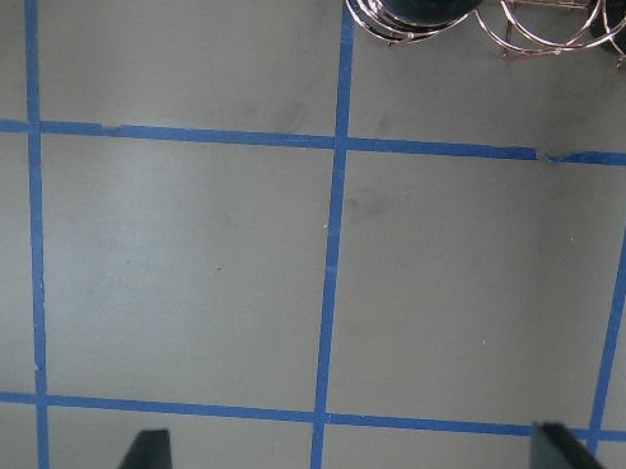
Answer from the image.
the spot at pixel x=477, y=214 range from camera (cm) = 47.3
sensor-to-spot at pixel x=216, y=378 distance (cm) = 51.1
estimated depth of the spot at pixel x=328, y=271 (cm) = 48.6
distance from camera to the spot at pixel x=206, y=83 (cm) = 45.3
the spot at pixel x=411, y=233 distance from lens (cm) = 47.8
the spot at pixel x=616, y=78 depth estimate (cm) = 44.6
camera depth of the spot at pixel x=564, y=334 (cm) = 49.5
